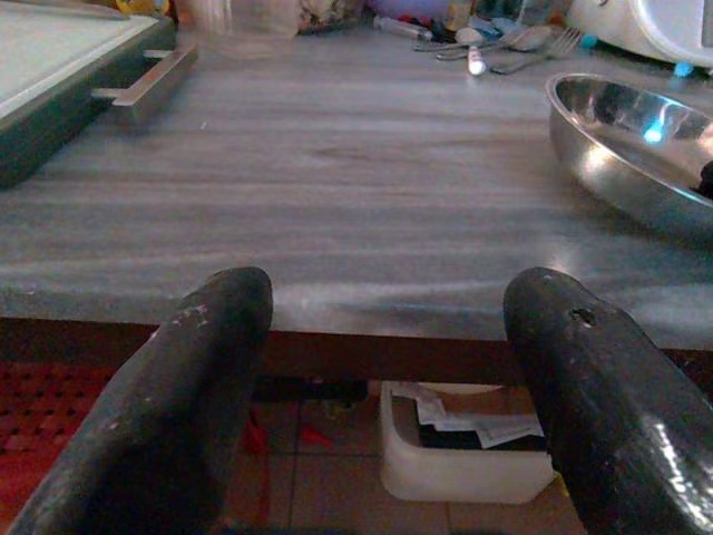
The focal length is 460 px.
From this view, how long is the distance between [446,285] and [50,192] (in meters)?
0.162

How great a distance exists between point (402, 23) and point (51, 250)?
0.443 metres

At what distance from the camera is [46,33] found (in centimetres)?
30.0

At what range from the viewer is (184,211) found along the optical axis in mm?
182

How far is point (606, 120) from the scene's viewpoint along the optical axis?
0.258 m

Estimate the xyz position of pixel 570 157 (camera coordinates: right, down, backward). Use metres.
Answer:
(0.094, -0.050, -0.204)

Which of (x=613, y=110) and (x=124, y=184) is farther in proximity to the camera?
(x=613, y=110)

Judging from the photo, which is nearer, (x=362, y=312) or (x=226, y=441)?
(x=226, y=441)

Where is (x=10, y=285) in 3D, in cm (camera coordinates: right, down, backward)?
(-11.1, 0.6, -14.3)

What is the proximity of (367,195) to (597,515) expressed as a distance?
160mm

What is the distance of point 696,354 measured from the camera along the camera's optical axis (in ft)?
0.519

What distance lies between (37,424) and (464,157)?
1.254 ft

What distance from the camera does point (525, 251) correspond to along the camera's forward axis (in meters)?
0.178

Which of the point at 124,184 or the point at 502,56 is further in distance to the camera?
the point at 502,56

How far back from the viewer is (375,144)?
25.0 cm

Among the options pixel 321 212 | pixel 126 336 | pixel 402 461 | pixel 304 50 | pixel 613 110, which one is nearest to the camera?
pixel 126 336

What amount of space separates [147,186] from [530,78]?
333mm

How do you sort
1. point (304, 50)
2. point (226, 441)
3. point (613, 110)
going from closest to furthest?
point (226, 441)
point (613, 110)
point (304, 50)

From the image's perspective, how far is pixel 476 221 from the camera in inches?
7.64

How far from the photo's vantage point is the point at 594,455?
6.2 cm

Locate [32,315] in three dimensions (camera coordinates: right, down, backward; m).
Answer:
(-0.106, 0.015, -0.146)

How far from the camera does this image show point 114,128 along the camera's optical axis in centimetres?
23.7
